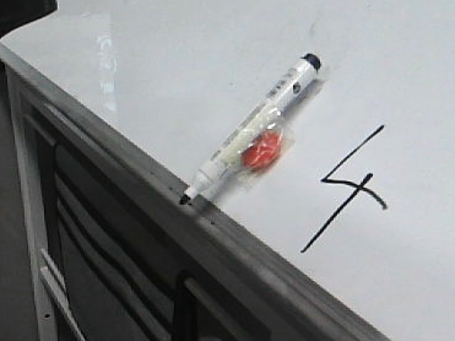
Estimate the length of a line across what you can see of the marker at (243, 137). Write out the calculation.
Actual span: about 12.8 cm
Opposite edges: (182, 204), (317, 59)
Span in pixels = sqrt((317 - 182)^2 + (204 - 59)^2) = 198 px
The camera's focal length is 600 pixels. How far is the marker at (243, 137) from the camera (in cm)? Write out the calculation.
Distance from the camera = focal length * actual span / span in pixels = 600 * 12.8 / 198 = 38.8 cm
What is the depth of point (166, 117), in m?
0.506
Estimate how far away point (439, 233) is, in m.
0.291
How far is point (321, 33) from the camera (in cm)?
42.7
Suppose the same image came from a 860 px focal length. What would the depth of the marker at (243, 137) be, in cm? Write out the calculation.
Distance from the camera = focal length * actual span / span in pixels = 860 * 12.8 / 198 = 55.6 cm
